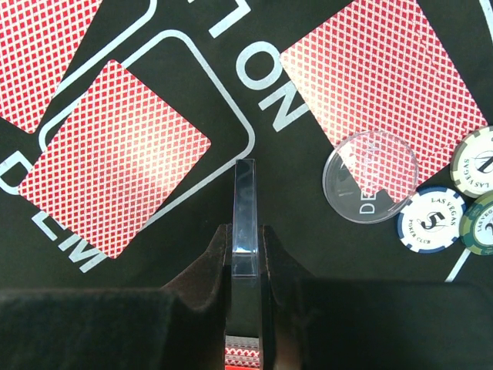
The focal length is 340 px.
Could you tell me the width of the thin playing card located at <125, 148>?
About 6.2 cm, judging by the image.
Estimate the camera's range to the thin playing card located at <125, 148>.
It's roughly 17.0 cm from the lens.
